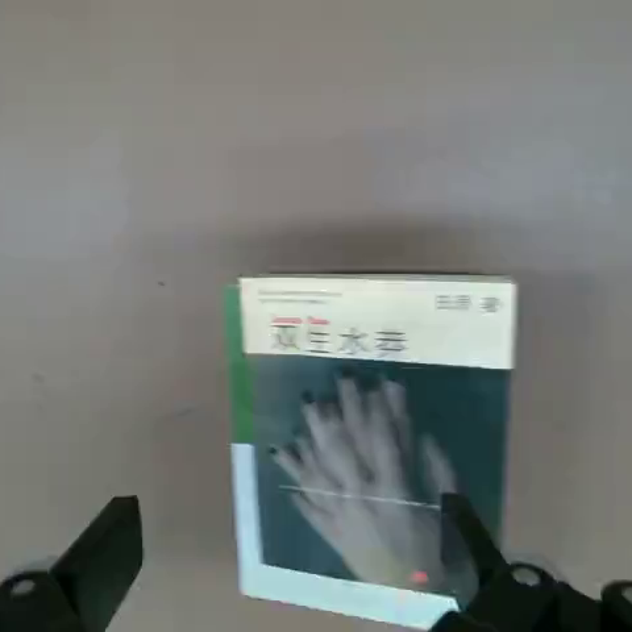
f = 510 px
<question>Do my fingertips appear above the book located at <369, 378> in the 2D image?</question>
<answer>No.</answer>
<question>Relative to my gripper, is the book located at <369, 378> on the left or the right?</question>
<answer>That's right.</answer>
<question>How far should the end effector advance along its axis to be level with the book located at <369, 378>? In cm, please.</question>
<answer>The book located at <369, 378>: 16.2cm.</answer>
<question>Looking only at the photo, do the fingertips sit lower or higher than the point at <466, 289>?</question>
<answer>The fingertips are lower in the photo.</answer>
